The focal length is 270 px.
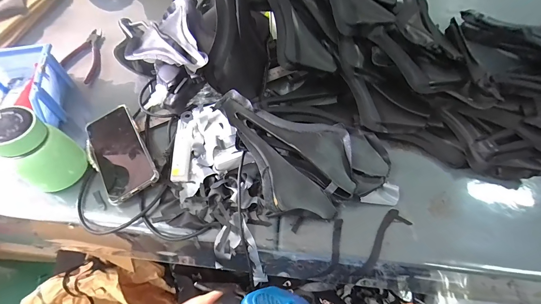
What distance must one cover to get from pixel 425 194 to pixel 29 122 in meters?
0.606

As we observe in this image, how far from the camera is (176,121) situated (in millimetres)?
475

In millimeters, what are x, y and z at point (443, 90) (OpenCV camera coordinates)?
(293, -104, 467)

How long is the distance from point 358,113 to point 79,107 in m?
0.548

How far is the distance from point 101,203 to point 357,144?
15.72 inches

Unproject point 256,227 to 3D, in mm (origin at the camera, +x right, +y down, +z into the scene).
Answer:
(-21, 109, 396)

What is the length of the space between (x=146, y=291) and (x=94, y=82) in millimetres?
733

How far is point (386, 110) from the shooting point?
0.486 m

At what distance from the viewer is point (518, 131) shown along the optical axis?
46.3 centimetres

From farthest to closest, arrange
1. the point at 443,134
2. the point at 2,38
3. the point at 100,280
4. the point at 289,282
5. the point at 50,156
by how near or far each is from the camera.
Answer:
the point at 100,280 → the point at 2,38 → the point at 289,282 → the point at 443,134 → the point at 50,156

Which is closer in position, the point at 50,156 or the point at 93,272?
the point at 50,156

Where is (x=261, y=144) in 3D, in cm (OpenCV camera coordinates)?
(-1.3, -1.0, 40.7)

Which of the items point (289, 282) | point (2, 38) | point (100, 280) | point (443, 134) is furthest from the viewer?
point (100, 280)

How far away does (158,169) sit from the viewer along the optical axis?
428mm

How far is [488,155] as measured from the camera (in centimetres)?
43.6

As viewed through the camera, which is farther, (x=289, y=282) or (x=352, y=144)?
(x=289, y=282)

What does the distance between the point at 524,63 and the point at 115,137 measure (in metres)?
0.793

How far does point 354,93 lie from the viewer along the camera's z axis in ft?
1.613

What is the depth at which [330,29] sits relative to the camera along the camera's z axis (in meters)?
0.480

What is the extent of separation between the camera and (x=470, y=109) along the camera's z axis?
19.09 inches

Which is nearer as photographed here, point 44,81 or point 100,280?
point 44,81

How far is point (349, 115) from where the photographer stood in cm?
50.3

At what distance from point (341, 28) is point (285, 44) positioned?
101 mm
